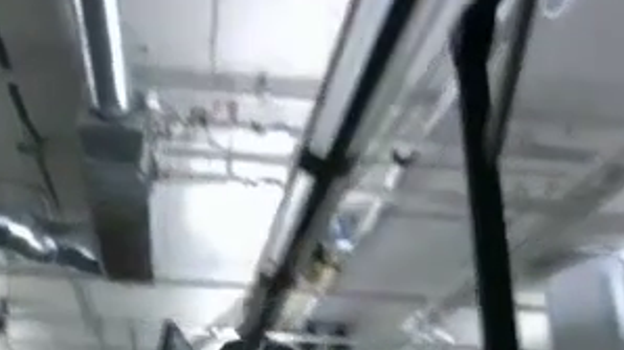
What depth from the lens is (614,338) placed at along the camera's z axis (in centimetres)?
350.8

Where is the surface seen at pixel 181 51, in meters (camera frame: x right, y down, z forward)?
(-0.483, -0.448, 2.490)

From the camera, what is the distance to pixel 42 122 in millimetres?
2798

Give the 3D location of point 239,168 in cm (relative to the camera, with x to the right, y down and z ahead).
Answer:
(-33.6, -2.6, 308.9)

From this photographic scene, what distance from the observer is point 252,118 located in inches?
110.68

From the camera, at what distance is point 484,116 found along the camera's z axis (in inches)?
36.76

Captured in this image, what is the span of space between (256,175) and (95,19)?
3.955 ft

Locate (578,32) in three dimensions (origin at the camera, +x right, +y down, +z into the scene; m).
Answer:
(0.878, -0.468, 2.523)

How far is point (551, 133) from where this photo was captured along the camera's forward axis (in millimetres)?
2958

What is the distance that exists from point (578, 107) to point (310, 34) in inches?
43.52

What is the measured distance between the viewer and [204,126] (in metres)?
2.85

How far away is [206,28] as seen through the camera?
2.41 m

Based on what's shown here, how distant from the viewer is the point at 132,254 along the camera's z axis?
339.0cm

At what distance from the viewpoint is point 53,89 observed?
8.635 ft

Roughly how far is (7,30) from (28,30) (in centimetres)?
7.7
